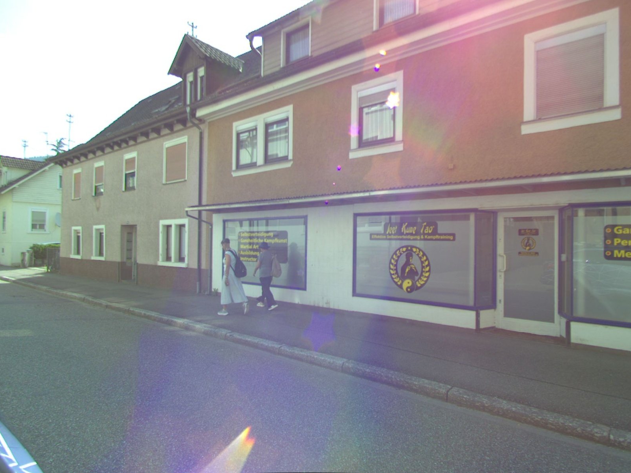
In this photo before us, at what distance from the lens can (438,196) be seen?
719 centimetres

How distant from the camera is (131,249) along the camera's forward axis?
15.6m

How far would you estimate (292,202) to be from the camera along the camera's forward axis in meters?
8.30

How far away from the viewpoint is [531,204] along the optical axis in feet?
20.5

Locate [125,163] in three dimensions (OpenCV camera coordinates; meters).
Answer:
(-7.43, -2.79, 15.24)

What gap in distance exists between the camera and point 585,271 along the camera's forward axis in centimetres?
585

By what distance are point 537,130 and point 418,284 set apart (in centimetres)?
314

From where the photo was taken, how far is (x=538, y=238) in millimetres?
6683

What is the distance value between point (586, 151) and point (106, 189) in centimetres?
1634

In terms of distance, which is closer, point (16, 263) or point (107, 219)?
point (107, 219)

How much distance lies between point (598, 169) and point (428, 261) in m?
2.98

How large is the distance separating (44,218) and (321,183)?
27557 mm

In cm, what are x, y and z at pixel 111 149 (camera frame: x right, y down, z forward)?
(-822, -341, 1571)

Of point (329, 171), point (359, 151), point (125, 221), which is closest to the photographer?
point (359, 151)

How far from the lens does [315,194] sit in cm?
903

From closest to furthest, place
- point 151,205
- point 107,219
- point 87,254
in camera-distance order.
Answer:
point 151,205 → point 107,219 → point 87,254

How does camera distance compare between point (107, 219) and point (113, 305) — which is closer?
point (113, 305)

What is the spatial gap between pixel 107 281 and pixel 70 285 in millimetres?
1307

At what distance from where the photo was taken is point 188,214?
12.3 meters

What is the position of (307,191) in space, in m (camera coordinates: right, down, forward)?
(-0.20, -1.01, 9.19)

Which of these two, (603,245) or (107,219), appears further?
(107,219)

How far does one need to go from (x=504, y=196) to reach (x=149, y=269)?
38.2 ft

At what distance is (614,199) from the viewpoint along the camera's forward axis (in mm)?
5599
